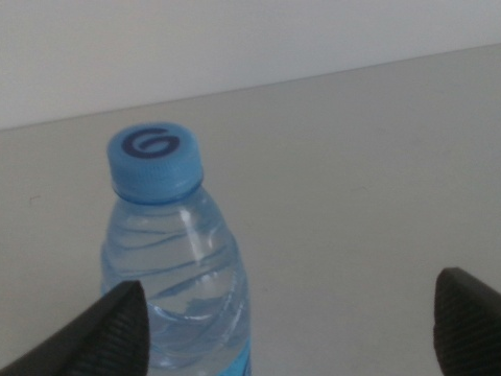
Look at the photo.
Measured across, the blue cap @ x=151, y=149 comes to 2.8 cm.
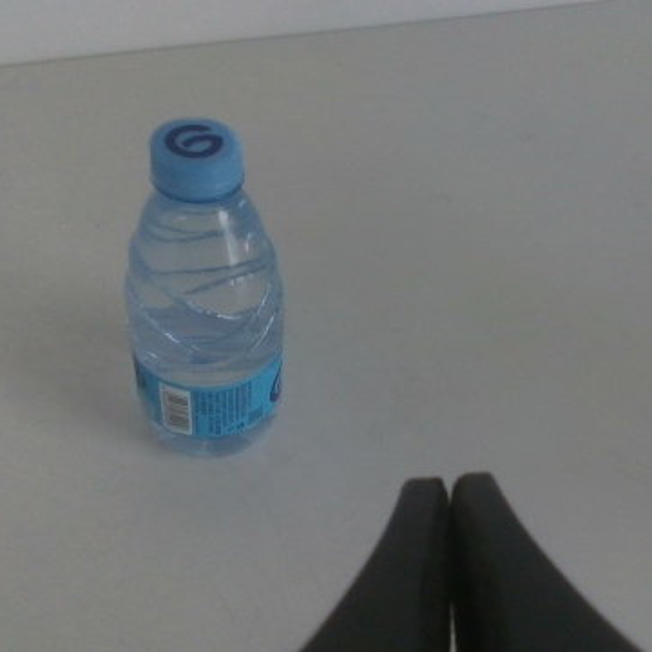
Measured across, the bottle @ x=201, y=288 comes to 6.0 cm.
